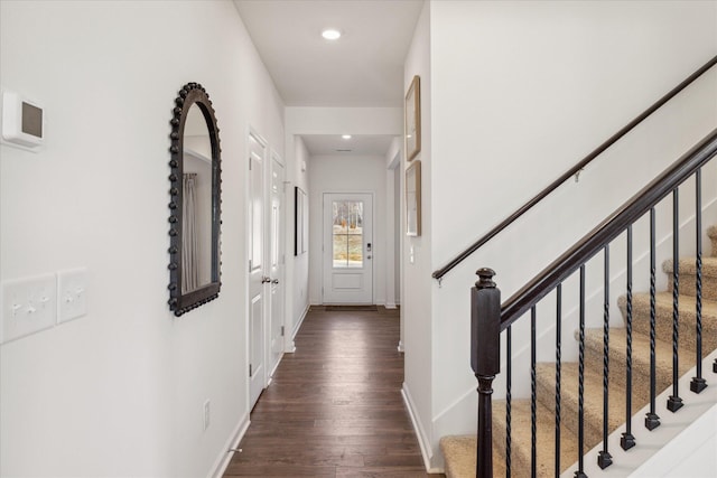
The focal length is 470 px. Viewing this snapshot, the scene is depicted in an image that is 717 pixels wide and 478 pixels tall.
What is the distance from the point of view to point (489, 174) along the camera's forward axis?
245 centimetres

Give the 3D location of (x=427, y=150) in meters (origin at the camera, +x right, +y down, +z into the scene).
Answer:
(0.38, -0.49, 2.58)

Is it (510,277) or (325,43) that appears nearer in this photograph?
(510,277)

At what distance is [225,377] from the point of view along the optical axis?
8.41 ft

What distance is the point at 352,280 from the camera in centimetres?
781

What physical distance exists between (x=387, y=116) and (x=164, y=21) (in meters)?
3.55

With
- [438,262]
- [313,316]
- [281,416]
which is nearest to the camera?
[438,262]

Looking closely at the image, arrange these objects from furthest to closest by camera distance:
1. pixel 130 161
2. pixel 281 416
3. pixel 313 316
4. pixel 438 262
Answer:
1. pixel 313 316
2. pixel 281 416
3. pixel 438 262
4. pixel 130 161

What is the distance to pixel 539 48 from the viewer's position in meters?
2.47

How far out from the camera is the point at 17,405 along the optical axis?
0.94m

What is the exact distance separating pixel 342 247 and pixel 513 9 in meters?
5.66

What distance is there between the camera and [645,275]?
2.53 meters

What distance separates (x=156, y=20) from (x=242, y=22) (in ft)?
4.61

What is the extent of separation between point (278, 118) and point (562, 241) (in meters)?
2.94

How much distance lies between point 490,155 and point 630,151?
2.51 ft

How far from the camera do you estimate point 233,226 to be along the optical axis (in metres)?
2.70

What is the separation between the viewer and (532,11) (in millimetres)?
2459

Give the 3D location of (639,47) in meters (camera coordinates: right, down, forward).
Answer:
(1.50, -1.02, 2.50)

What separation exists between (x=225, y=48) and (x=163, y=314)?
1.54m

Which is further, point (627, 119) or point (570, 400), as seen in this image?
point (627, 119)

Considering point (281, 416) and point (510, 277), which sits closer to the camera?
point (510, 277)

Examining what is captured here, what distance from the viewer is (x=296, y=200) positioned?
544 centimetres

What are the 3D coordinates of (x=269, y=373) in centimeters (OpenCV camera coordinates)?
(-74, 112, 390)
